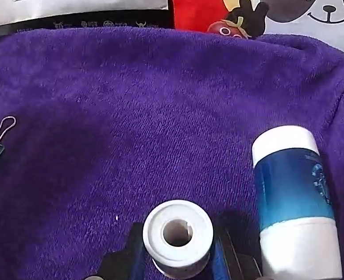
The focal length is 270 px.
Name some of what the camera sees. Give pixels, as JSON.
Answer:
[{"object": "small white spool", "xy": [178, 242]}]

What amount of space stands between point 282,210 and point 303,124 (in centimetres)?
8.4

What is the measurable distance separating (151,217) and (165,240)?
1.2 cm

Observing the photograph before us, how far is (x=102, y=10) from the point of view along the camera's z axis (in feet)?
0.684

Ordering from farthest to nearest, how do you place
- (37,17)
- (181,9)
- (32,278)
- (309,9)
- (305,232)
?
1. (37,17)
2. (181,9)
3. (309,9)
4. (32,278)
5. (305,232)

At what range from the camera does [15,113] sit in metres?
0.201

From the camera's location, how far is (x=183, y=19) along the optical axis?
0.653ft

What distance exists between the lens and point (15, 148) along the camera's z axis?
17.8 cm

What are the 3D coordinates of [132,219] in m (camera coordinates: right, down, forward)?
(-0.021, 0.042, 0.140)

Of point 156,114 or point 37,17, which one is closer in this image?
point 156,114

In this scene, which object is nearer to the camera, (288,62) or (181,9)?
(288,62)

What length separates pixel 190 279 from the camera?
11.8 centimetres

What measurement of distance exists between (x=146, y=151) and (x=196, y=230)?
0.073 meters

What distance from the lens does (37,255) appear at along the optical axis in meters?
0.130

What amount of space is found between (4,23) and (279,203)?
0.281 m

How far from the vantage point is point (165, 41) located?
190 millimetres

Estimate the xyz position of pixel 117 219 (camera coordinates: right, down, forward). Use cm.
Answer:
(-3.0, 4.2, 14.0)

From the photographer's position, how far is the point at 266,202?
11.4 cm
